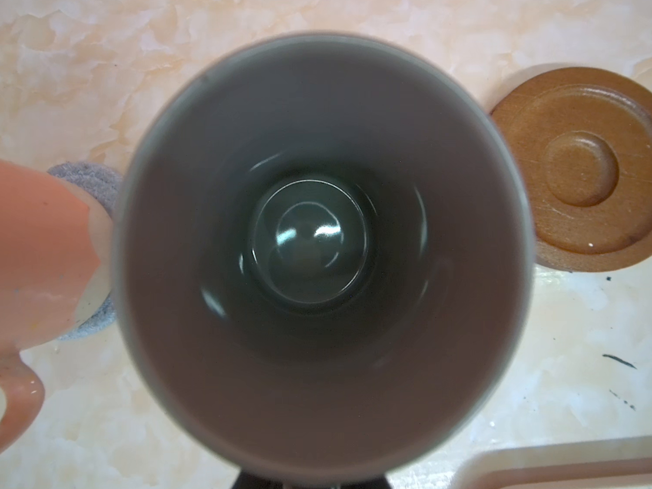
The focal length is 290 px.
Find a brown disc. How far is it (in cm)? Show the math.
Position in the image: (596, 138)
Edges: (570, 67), (632, 264)
Span in the image = sqrt((632 - 570)**2 + (264 - 67)**2) = 207 px
Real span ~ 10.7 cm
Distance from the camera = focal length * real span / span in the image = 290 * 10.7 / 207 = 15.0 cm
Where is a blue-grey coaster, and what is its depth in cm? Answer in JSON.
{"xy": [95, 178], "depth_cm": 19.0}
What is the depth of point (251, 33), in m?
0.198
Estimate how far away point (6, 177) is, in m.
0.121
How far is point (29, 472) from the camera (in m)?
0.179
